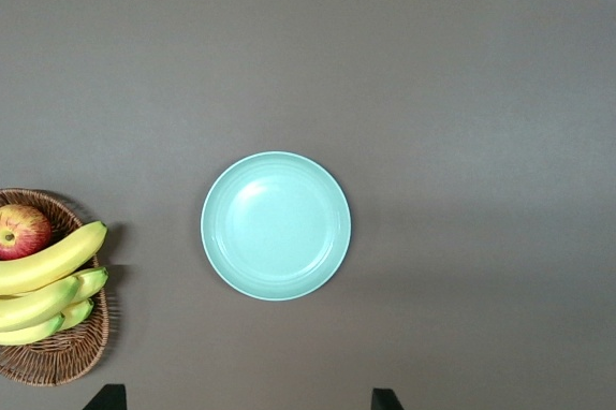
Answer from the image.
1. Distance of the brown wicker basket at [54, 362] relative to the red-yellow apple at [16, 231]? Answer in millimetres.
~210 millimetres
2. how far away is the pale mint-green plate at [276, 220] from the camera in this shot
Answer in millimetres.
~570 millimetres
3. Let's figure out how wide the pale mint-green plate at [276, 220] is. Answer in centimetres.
~19.8 centimetres
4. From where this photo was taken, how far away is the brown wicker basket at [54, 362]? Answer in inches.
~23.9 inches
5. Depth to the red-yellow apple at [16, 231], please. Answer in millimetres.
~510 millimetres
